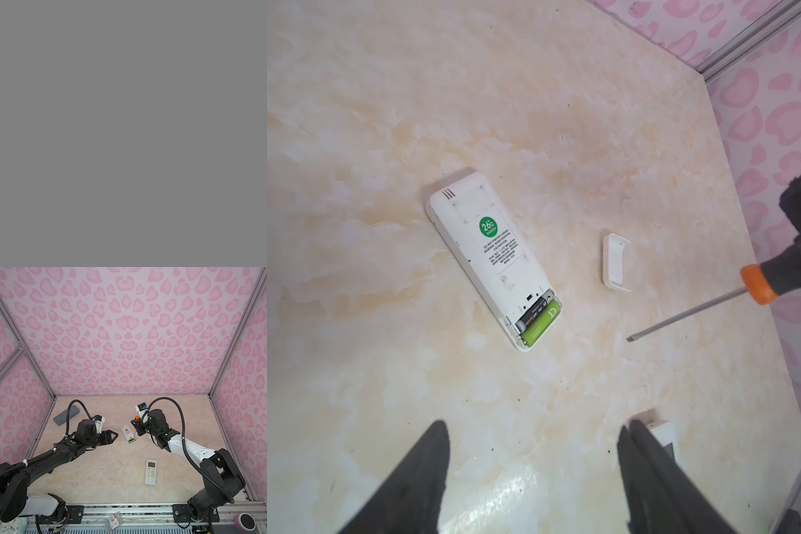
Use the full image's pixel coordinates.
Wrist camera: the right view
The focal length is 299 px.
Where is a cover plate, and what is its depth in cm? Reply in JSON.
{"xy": [616, 263], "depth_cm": 32.2}
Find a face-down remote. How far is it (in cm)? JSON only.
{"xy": [489, 259], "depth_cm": 21.8}
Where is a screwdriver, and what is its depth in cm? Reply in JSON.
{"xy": [756, 283], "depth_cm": 13.6}
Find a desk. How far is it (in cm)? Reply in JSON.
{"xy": [305, 185], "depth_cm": 17.7}
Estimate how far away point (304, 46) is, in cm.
19.3
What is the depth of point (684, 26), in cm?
54.4
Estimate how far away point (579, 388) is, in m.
0.262
